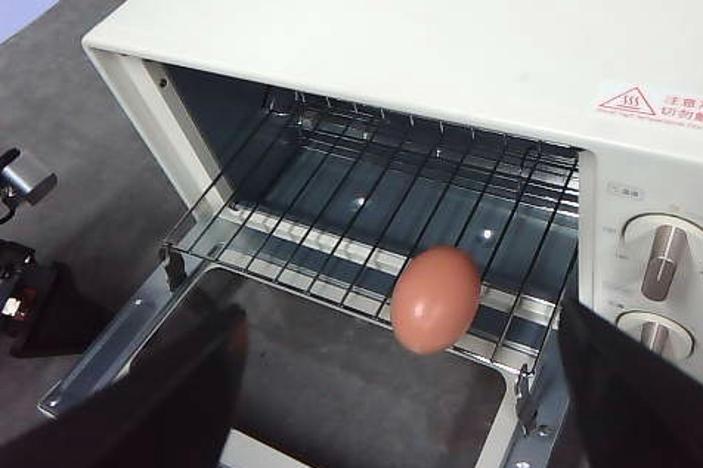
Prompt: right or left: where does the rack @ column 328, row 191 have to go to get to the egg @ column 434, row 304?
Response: Right

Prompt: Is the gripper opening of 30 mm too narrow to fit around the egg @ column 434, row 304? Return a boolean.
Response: True

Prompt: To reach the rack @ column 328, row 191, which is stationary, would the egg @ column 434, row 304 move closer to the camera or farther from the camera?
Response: Farther

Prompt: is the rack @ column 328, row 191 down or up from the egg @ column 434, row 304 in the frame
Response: Up

